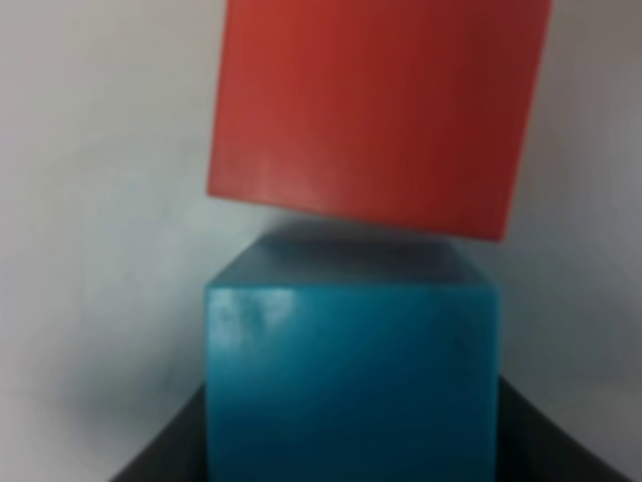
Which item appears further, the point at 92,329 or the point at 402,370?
the point at 92,329

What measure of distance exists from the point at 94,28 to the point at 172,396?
0.08 metres

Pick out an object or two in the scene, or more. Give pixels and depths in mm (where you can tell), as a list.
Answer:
- scattered cyan-blue block (351, 373): 99 mm
- scattered red block (376, 111)

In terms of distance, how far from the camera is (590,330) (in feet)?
0.43

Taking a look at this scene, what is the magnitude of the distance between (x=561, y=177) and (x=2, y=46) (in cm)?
11.8

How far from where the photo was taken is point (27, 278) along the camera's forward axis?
0.13 metres

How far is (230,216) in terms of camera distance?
0.13 metres

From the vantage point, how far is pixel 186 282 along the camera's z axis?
0.432 feet

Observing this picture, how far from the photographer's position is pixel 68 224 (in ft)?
0.43

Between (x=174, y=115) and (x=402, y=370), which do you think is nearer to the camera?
(x=402, y=370)

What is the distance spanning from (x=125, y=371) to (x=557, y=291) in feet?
0.31

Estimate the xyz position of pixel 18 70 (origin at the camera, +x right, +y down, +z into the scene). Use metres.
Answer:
(-0.063, -0.035, 0.127)

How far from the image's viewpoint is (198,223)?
0.13 meters

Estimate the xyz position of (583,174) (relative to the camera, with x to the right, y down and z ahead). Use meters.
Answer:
(0.054, -0.014, 0.127)

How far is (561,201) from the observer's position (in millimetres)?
128

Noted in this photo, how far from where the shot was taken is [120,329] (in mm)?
133
